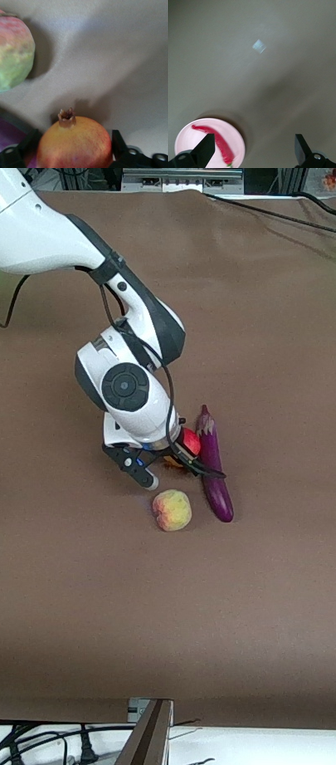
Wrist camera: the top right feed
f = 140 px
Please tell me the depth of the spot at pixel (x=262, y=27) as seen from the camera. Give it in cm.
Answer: Approx. 36.2 cm.
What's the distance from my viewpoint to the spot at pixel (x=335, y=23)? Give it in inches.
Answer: Approx. 13.7 in.
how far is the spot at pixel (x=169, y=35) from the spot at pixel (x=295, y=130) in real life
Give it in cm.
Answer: Approx. 44.8 cm.
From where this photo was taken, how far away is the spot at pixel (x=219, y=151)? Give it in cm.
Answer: Approx. 42.7 cm.
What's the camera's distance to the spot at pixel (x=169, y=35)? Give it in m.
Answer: Approx. 0.381 m.
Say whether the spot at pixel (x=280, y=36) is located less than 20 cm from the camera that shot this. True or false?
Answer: False.
